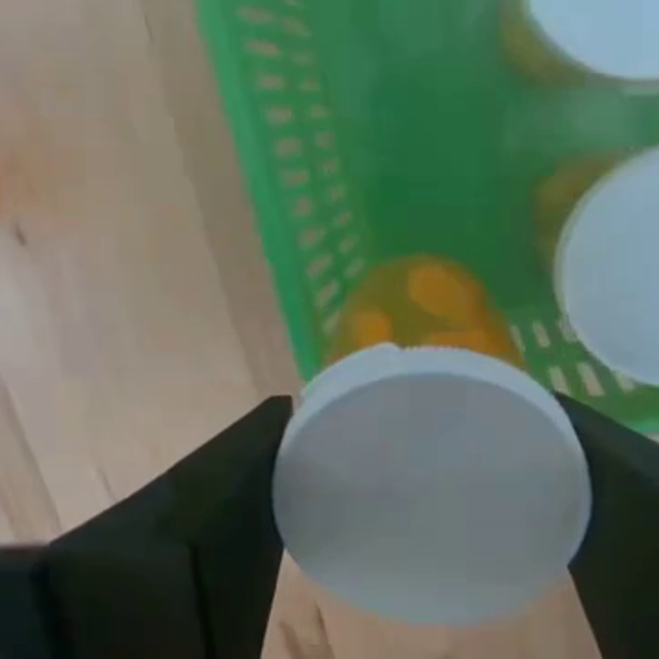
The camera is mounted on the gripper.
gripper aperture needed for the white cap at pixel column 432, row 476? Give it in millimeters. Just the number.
42

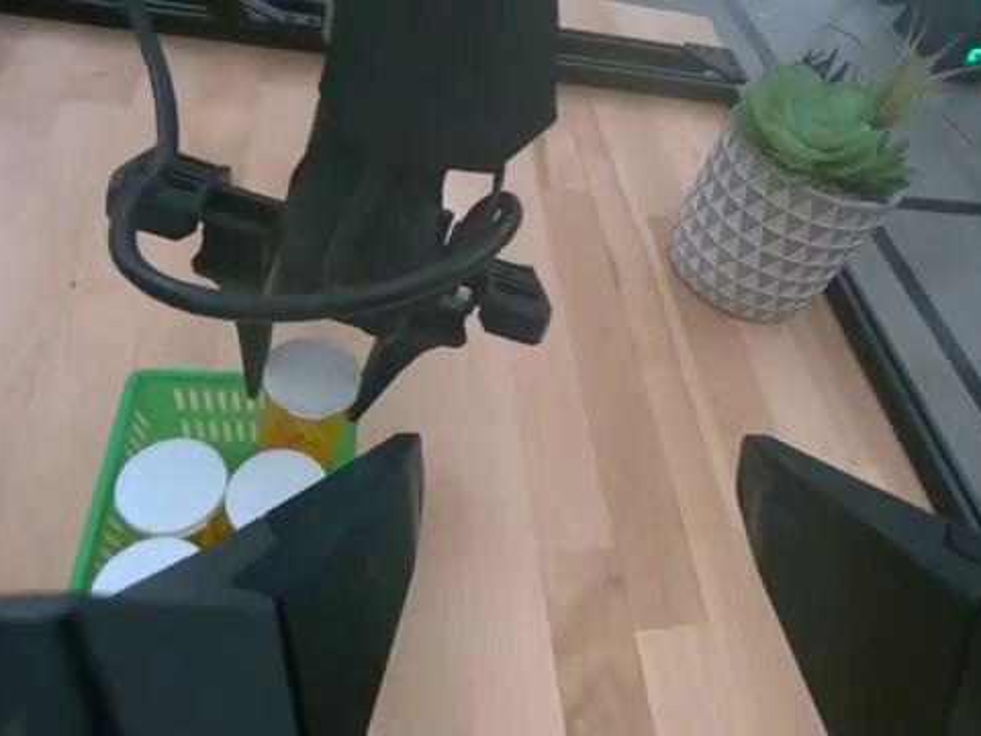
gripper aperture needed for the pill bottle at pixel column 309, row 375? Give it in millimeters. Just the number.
38

